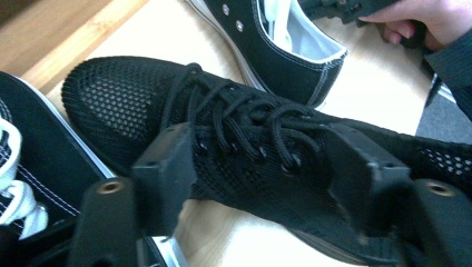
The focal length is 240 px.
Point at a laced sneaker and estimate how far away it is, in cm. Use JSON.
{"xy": [130, 96], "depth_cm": 16.1}
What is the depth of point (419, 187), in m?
0.07
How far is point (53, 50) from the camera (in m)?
0.22
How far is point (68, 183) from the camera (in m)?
0.15
